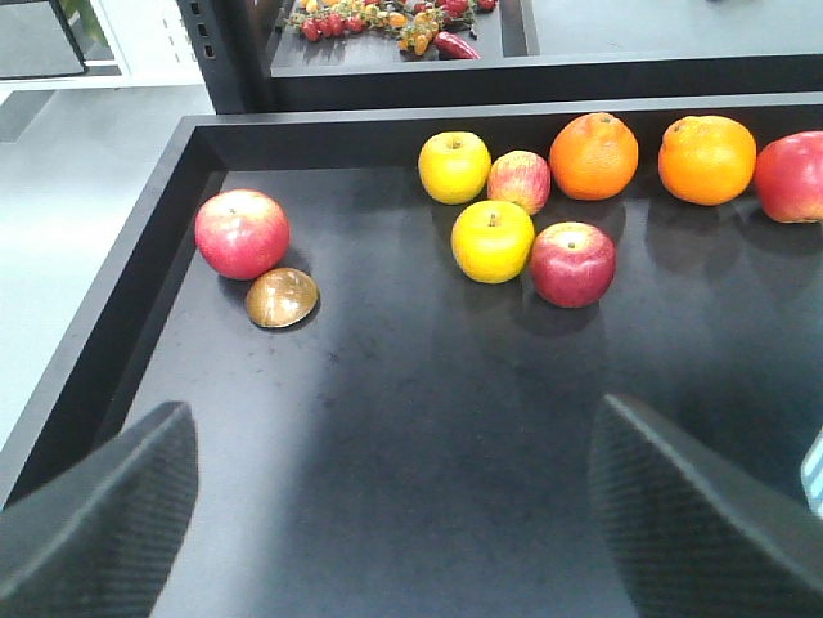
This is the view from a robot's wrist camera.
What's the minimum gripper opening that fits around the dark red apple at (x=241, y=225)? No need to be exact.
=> 90 millimeters.
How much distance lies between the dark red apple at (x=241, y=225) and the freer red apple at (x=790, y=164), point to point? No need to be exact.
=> 536 millimeters.
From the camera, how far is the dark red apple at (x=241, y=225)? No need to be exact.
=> 620 millimeters.
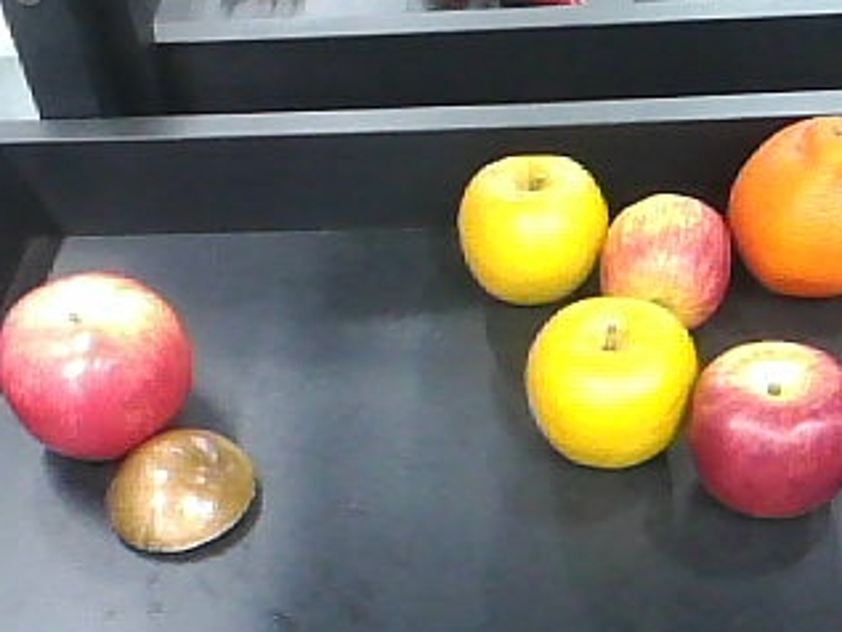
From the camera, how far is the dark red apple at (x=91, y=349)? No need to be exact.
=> 620 millimeters.
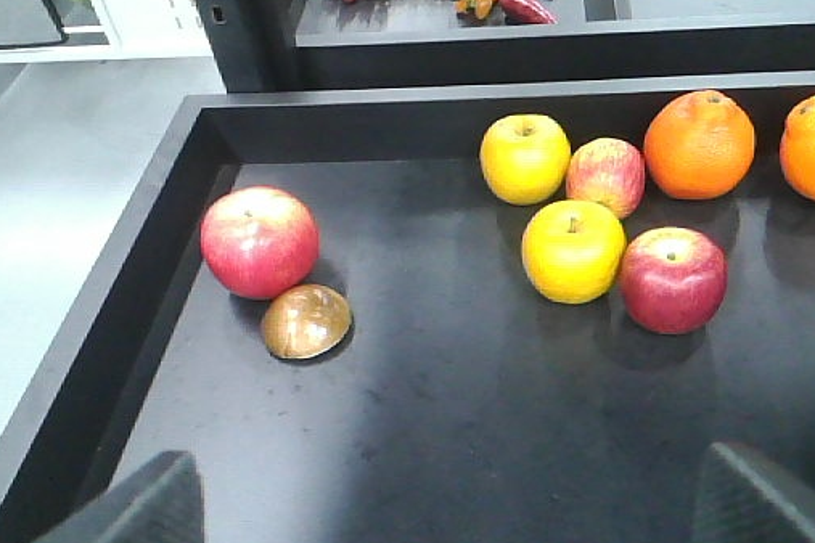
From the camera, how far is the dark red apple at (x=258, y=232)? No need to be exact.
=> 620 millimeters.
